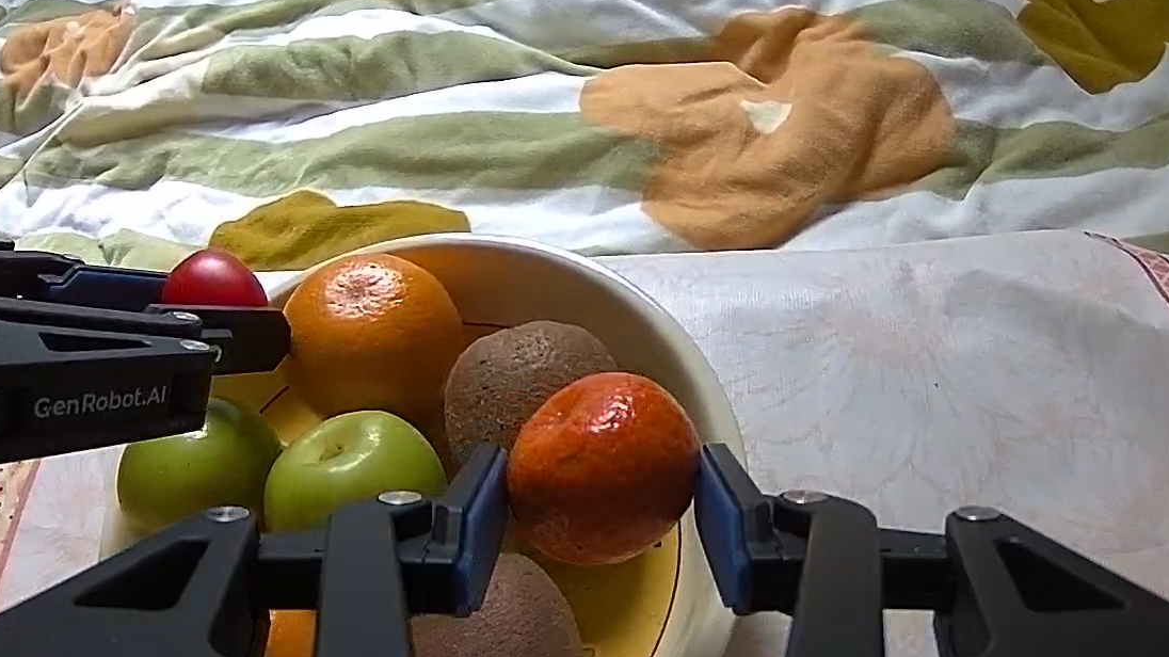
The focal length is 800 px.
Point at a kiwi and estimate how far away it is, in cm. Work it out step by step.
Location: (526, 371)
Endpoints: (445, 430), (582, 328)
Size in the image = √((582 − 445)² + (430 − 328)²) = 171 px
Actual size ≈ 4.8 cm
Distance from the camera = focal length × actual size ÷ size in the image = 800 × 4.8 ÷ 171 = 22.5 cm
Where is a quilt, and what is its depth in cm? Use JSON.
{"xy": [585, 46], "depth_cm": 68.7}
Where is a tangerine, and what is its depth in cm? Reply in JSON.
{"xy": [603, 467], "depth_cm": 12.6}
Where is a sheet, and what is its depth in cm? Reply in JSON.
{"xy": [958, 387], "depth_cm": 23.6}
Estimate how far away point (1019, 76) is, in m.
0.560
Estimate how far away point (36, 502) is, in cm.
26.8
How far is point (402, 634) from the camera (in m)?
0.068
